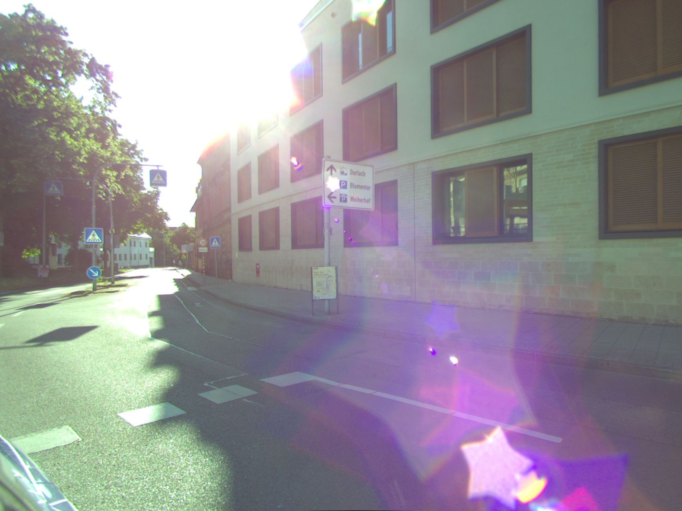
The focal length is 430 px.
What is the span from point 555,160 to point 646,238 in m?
2.54

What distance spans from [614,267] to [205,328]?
9353 millimetres

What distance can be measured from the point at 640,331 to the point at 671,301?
90 cm

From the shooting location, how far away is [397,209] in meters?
13.3

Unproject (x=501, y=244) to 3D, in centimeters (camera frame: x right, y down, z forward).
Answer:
(407, -28, 1056)

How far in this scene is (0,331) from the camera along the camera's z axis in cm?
1035

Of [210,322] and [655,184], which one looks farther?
[210,322]

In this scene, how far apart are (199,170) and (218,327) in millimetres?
38215

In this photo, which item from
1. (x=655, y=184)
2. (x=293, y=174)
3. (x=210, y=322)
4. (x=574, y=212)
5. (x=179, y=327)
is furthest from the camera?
(x=293, y=174)

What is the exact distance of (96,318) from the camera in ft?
41.0

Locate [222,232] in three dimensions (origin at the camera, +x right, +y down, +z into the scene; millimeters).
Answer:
(-9271, -1767, 33860)

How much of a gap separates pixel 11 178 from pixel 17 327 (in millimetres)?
19455

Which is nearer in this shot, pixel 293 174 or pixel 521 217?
pixel 521 217

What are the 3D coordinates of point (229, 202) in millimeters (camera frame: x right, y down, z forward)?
(-8057, -3727, 31152)

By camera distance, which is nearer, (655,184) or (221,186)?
(655,184)

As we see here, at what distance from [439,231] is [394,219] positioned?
6.68ft

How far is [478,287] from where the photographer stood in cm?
1109

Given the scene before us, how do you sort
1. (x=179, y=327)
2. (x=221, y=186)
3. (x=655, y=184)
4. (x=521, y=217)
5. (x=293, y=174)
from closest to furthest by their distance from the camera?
(x=655, y=184), (x=179, y=327), (x=521, y=217), (x=293, y=174), (x=221, y=186)

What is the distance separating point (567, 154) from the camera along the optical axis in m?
9.29

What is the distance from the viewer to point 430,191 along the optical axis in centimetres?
1232

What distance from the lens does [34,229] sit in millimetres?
35930

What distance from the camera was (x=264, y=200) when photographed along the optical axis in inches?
898

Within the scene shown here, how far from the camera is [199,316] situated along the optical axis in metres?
12.9
